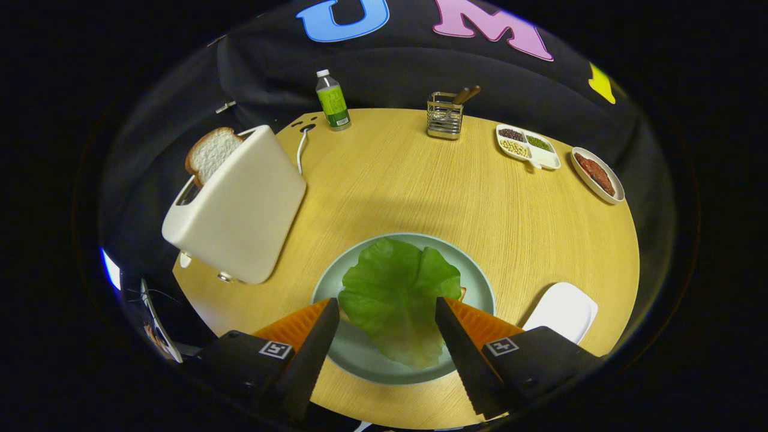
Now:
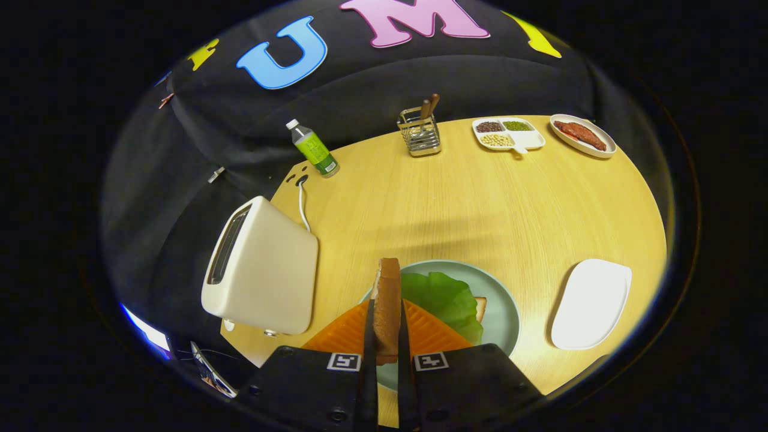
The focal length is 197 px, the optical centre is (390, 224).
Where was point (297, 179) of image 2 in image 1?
[303, 126]
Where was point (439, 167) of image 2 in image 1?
[451, 153]
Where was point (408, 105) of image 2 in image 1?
[442, 90]
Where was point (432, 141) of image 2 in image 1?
[453, 127]
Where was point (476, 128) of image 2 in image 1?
[499, 131]
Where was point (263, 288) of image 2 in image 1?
[233, 222]
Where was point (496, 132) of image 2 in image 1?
[517, 141]
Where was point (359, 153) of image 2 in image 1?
[375, 118]
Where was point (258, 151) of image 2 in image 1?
[275, 93]
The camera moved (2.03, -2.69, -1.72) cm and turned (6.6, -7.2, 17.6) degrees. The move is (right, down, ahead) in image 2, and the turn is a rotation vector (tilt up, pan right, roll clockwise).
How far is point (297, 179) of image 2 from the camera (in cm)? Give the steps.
Match in image 1: (303, 126)
Lens distortion: too large to triangulate
Depth by eye ~ 63.4 cm
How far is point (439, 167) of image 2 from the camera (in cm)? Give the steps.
Match in image 1: (451, 153)
Lens distortion: too large to triangulate
Depth by eye ~ 38.3 cm
